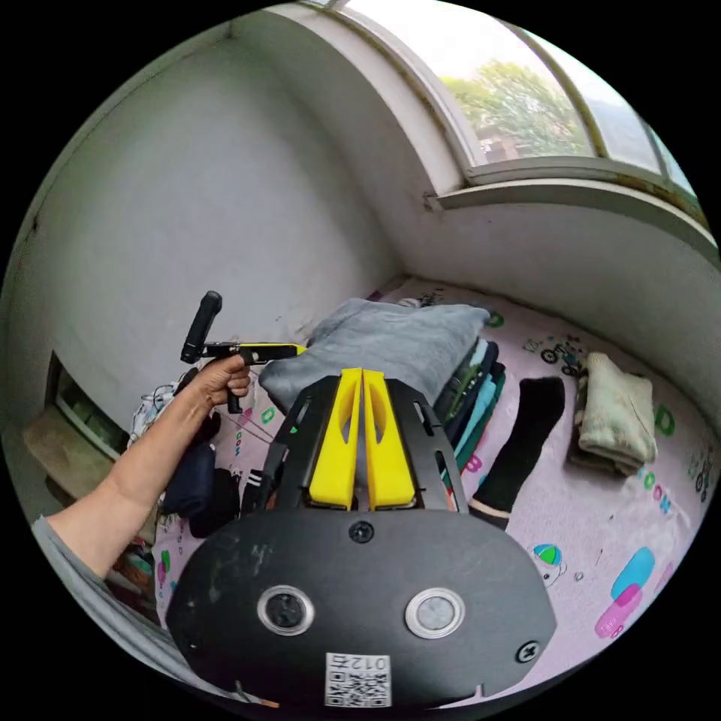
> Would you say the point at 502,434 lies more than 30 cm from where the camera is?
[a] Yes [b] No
a
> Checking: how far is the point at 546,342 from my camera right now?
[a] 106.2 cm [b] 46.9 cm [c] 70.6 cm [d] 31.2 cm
c
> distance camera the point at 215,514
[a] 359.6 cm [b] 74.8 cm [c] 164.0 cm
b
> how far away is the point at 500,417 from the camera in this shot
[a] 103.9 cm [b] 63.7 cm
b
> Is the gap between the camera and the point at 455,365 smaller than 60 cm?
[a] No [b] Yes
b
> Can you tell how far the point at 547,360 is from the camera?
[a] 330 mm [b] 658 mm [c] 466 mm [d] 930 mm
b
